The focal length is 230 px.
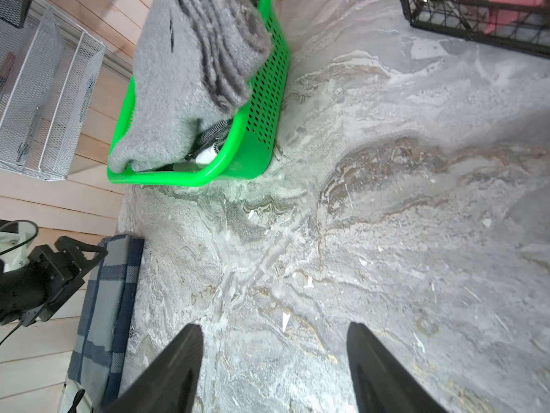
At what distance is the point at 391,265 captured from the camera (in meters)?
0.20

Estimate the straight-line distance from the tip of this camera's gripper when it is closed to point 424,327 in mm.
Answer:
148

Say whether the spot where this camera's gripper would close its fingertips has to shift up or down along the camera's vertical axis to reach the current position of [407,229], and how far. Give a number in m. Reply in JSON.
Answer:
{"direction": "up", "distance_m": 0.031}

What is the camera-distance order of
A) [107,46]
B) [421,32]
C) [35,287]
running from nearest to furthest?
[421,32]
[35,287]
[107,46]

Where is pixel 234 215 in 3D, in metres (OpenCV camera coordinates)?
(-0.061, 0.012, 0.350)

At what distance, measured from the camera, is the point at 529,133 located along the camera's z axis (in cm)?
16.4

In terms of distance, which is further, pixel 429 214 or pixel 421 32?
pixel 421 32

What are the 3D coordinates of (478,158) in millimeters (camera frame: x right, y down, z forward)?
(163, -36, 180)

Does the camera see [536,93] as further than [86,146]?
No

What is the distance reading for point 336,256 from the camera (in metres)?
0.24

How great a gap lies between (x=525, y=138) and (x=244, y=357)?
0.33 metres

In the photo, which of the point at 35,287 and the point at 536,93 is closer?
the point at 536,93

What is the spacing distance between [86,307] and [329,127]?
67.4cm

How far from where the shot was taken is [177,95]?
22.9 centimetres

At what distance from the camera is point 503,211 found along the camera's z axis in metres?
0.17

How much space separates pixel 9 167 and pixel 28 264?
0.32 m

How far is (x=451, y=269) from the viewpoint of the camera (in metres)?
0.18

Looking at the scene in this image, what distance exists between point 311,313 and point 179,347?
0.615 feet

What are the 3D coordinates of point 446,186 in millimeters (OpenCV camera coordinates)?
(144, -16, 190)

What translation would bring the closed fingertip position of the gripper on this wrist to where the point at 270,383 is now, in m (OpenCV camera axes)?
(-0.008, 0.130, 0.158)

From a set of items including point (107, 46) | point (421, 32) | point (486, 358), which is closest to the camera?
point (486, 358)

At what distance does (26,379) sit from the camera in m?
0.53

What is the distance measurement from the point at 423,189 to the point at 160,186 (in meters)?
0.51

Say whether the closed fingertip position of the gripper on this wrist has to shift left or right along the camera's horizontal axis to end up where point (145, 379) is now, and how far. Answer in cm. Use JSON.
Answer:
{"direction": "left", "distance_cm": 3.8}

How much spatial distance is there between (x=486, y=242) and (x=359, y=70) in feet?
0.68

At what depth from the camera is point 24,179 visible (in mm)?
533

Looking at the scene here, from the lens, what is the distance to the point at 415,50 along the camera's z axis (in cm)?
22.9
